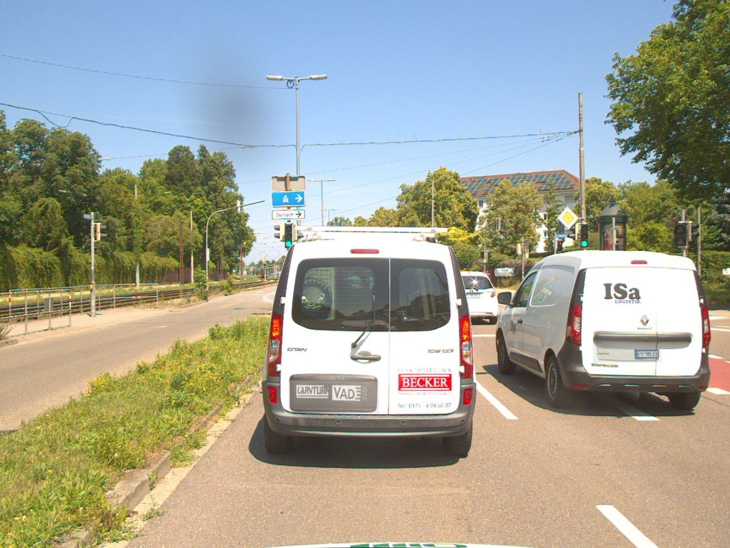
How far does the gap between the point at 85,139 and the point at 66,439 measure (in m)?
68.1

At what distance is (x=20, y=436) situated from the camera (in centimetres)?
600

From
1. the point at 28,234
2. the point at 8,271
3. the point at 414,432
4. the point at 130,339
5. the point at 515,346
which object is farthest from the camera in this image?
the point at 28,234

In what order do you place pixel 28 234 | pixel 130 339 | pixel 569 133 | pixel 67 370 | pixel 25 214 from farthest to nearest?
pixel 25 214 > pixel 28 234 > pixel 569 133 > pixel 130 339 > pixel 67 370

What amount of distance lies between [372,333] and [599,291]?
3440 mm

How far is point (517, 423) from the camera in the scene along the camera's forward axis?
7.54m

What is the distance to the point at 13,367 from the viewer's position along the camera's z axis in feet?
40.5

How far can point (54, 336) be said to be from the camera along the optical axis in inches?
742

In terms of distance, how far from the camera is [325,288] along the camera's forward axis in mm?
5979

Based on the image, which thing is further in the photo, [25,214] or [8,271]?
[25,214]

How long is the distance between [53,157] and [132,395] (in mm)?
61867

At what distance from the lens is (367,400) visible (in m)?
5.60

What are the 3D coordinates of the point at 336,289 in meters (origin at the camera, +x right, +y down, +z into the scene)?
(-0.23, 0.12, 6.02)

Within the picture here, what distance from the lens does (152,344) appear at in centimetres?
1605

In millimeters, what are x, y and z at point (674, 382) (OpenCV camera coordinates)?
(3281, 1100, 7788)

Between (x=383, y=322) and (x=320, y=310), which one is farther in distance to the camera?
(x=320, y=310)

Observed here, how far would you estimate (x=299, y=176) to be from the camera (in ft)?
93.4

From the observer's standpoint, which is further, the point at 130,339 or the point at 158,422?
the point at 130,339

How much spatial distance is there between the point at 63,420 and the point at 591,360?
530cm

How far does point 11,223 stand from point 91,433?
52.9 m

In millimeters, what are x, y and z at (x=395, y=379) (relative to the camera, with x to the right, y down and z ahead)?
(234, 765, 5604)

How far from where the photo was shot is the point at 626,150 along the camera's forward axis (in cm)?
4569

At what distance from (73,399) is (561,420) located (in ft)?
19.0
